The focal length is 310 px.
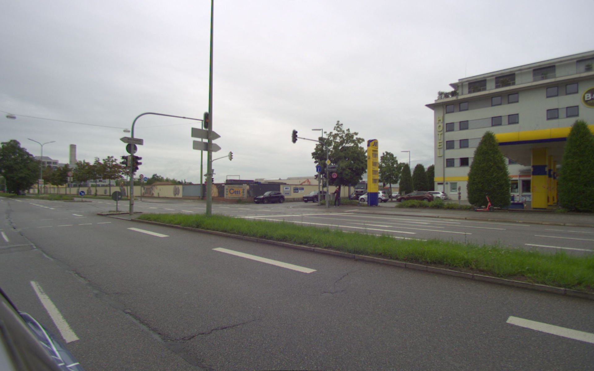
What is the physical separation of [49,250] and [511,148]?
30.0m

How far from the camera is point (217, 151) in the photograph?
38.6 ft

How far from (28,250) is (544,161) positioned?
31006 mm

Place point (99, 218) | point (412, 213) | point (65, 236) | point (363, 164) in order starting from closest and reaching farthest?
point (65, 236)
point (99, 218)
point (412, 213)
point (363, 164)

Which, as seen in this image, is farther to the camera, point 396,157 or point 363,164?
point 396,157

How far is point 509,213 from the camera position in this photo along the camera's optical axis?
1882 centimetres

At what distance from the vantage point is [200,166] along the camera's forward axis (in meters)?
45.2

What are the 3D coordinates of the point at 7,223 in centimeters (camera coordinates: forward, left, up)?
(1394, 1285, -172)

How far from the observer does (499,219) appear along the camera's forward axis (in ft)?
53.5

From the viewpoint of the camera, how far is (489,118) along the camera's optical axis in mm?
44003

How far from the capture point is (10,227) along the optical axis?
1249 centimetres

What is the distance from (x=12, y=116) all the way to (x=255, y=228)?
3468cm

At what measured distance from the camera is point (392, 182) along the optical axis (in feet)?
140

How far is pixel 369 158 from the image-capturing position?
2754 cm

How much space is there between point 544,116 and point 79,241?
50638mm

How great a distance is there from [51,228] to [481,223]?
60.0 feet

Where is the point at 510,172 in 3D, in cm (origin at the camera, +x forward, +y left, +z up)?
(2116, -1493, 78)

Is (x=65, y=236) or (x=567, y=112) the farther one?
(x=567, y=112)

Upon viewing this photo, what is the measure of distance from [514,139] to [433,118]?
1112 inches

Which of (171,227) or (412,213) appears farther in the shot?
(412,213)

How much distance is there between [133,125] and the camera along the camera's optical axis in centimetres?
1706

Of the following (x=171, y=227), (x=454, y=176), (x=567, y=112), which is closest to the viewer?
(x=171, y=227)

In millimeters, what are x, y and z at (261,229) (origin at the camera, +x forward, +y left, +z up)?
(8405, 847, -1196)
